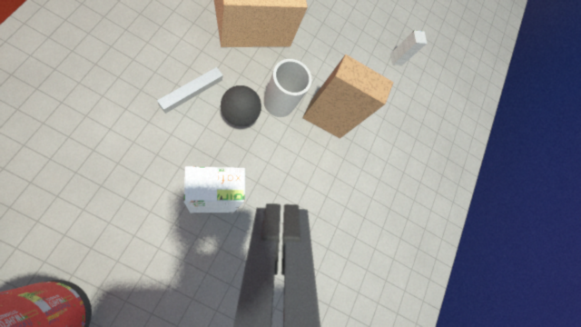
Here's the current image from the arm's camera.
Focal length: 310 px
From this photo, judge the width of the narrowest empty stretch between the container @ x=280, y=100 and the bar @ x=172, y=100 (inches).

2.0

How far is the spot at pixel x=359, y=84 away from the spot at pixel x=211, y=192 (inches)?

6.1

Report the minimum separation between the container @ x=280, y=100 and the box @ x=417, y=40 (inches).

6.1

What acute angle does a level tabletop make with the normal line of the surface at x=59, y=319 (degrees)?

0

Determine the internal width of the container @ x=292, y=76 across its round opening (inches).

1.3

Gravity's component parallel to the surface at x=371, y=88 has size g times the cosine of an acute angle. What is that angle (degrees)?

89

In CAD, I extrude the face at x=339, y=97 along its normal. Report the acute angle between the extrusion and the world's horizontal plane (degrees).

0

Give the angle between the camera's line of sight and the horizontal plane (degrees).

70

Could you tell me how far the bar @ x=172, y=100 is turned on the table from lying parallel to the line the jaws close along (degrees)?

42

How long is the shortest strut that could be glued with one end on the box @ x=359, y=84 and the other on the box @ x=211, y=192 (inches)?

4.5

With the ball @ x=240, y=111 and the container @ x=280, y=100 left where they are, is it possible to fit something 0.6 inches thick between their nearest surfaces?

no

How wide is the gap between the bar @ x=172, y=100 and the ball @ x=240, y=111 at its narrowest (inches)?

0.9

